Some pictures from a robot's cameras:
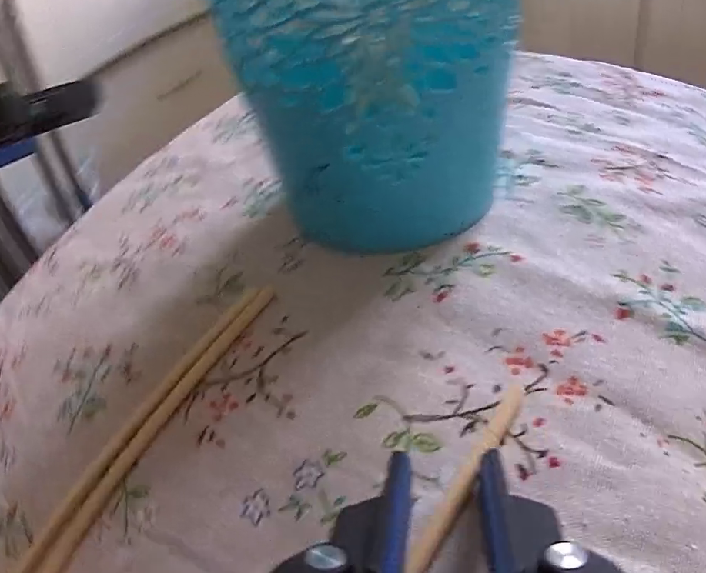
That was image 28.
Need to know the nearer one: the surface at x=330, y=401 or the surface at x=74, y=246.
Looking at the surface at x=330, y=401 and the surface at x=74, y=246, the camera sits closer to the surface at x=330, y=401.
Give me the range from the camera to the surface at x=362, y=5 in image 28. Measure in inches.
Seen from the camera, the surface at x=362, y=5 in image 28 lies at a depth of 4.8 in.
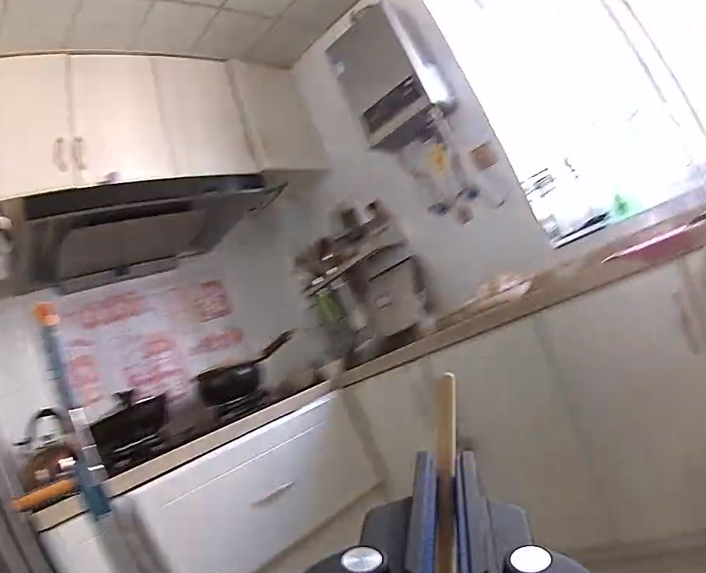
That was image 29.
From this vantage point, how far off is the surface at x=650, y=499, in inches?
In this image, the depth of the surface at x=650, y=499 is roughly 35.4 in.
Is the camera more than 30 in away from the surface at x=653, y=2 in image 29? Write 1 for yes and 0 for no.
1
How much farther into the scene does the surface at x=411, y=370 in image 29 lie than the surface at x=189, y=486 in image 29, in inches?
Relative to the surface at x=189, y=486 in image 29, the surface at x=411, y=370 in image 29 is further back by 10.9 in.
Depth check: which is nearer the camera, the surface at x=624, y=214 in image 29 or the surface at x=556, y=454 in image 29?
Comparing the surface at x=624, y=214 in image 29 and the surface at x=556, y=454 in image 29, the smaller distance from the camera belongs to the surface at x=556, y=454 in image 29.
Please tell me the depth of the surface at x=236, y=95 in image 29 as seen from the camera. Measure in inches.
The surface at x=236, y=95 in image 29 appears at a camera distance of 75.9 in.
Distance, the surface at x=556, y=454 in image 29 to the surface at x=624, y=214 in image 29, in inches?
The distance of the surface at x=556, y=454 in image 29 from the surface at x=624, y=214 in image 29 is about 33.3 in.
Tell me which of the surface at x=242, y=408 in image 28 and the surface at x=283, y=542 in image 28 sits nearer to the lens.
Looking at the surface at x=242, y=408 in image 28 and the surface at x=283, y=542 in image 28, the camera sits closer to the surface at x=283, y=542 in image 28.
